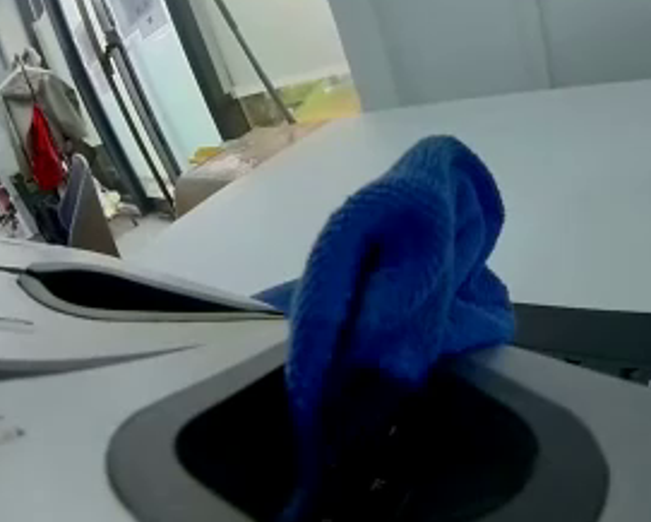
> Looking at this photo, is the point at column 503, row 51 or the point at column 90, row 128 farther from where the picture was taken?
The point at column 90, row 128
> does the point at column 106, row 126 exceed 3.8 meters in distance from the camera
No
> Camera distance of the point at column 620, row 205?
0.19 meters
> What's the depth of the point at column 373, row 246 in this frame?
0.08 meters
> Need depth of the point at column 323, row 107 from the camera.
1.20 meters
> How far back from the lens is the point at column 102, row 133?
2.42 meters
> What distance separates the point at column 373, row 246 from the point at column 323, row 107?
1.24 meters
